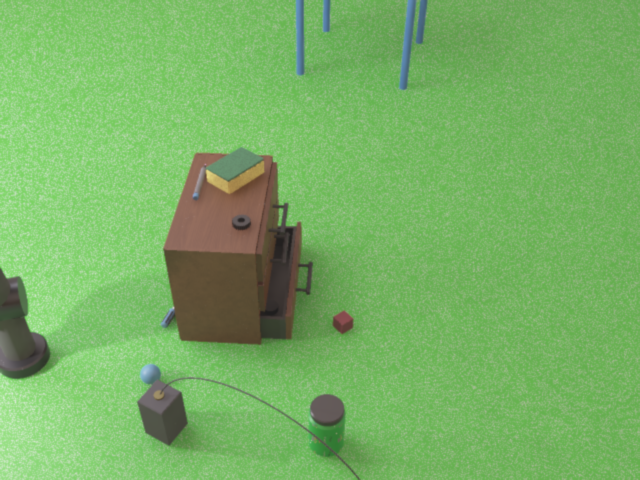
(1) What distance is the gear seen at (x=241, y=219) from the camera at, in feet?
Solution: The depth is 4.7ft.
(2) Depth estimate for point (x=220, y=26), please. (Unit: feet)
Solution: About 9.2ft from the camera.
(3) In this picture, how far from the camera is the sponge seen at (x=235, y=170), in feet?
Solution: 4.9ft from the camera.
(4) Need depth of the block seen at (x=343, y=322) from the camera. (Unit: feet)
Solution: Approximately 5.1ft.
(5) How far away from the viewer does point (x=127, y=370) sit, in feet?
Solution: Maybe 4.9ft.
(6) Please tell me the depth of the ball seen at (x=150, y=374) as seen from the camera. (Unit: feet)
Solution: Maybe 4.7ft.
